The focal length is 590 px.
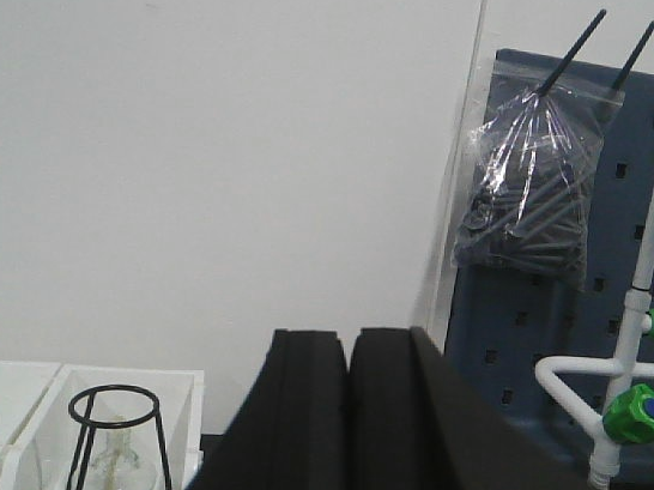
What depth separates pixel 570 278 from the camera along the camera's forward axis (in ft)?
2.420

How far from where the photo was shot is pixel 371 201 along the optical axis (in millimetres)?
767

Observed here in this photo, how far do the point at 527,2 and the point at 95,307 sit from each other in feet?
2.180

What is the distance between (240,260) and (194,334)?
4.39 inches

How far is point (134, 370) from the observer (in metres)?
0.700

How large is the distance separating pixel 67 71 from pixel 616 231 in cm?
72.2

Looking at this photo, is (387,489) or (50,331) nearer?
(387,489)

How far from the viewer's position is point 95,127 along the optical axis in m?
0.700

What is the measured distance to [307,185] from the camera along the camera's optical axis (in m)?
0.750

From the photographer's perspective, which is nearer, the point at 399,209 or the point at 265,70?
the point at 265,70

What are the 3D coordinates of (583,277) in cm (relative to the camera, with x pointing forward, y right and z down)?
(73.7, 32.2, 4.1)

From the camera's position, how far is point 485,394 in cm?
81.9

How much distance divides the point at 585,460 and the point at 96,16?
0.802m

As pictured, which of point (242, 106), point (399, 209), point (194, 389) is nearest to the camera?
point (194, 389)

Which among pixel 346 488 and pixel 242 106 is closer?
pixel 346 488

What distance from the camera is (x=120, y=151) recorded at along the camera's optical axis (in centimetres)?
70.9

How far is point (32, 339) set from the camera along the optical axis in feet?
2.430

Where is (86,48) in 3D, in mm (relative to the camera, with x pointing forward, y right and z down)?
(681, -274, -226)

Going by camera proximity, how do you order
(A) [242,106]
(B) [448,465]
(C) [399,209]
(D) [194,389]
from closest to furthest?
1. (B) [448,465]
2. (D) [194,389]
3. (A) [242,106]
4. (C) [399,209]

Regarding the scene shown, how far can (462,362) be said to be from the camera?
80.7 cm

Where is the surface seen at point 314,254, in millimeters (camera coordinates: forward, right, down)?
(771, -16, 13)

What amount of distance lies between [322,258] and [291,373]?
0.675 meters

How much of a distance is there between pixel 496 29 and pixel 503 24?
1.1 centimetres
